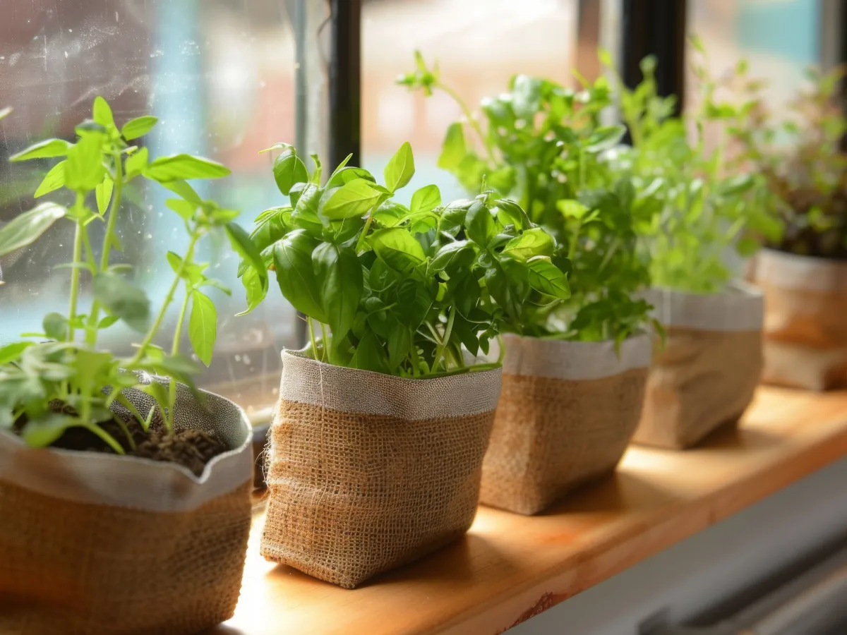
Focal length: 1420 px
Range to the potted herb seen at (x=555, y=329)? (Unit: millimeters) 957 mm
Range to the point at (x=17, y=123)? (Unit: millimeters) 800 mm
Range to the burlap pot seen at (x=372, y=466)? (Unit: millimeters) 790 mm
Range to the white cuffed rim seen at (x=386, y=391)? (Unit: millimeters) 786 mm
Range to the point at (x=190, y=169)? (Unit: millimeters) 700 mm
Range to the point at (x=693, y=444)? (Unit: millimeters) 1106 mm
